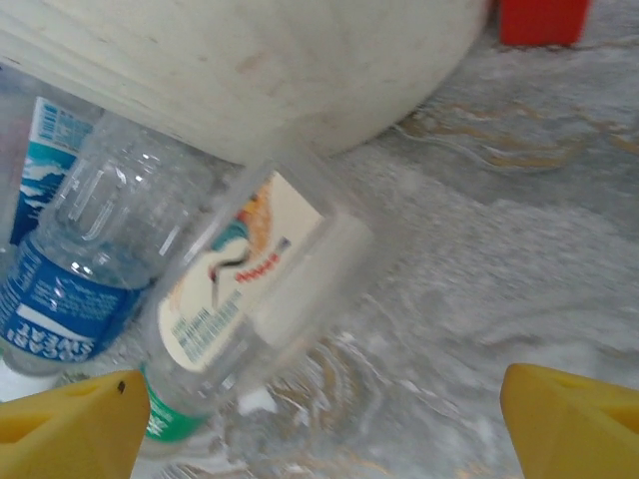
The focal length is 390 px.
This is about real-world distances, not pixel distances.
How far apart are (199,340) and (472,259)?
11.1 cm

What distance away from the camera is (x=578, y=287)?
143 mm

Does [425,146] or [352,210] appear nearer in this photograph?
[352,210]

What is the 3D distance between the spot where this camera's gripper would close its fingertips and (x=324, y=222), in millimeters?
50

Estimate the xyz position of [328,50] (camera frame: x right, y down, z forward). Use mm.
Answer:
(3, -60, 122)

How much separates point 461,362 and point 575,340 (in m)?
0.041

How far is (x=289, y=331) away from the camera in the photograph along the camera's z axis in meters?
0.139

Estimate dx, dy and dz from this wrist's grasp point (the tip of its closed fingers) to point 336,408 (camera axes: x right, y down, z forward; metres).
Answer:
(0.006, 0.040, 0.079)

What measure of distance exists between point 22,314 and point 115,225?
5.7 centimetres

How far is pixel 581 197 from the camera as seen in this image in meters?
0.148

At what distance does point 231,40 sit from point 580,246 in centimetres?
14.0

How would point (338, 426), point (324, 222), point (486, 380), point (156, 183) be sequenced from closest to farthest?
point (324, 222)
point (486, 380)
point (338, 426)
point (156, 183)

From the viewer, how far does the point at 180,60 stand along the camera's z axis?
10.9 centimetres

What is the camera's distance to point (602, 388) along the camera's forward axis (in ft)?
0.248

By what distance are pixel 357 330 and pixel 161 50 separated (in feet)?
0.427

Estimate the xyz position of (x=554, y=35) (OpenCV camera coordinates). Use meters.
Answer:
(0.094, -0.082, 0.155)

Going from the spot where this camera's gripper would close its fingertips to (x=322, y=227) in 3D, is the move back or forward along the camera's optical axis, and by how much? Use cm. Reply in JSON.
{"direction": "forward", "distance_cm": 2.9}

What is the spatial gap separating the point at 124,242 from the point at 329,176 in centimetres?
12.3

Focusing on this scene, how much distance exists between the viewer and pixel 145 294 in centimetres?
21.2

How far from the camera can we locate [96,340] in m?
0.196

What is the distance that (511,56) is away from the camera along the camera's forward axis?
6.60 inches

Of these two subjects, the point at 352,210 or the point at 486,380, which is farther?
the point at 486,380

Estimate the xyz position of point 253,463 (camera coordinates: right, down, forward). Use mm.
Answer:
(-32, 107, 185)

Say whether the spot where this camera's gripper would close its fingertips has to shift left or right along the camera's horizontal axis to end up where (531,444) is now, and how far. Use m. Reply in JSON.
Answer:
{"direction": "right", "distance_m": 0.044}

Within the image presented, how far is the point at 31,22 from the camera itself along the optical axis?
0.298ft

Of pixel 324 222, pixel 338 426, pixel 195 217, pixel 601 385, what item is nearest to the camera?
pixel 601 385

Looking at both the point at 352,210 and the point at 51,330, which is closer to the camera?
the point at 352,210
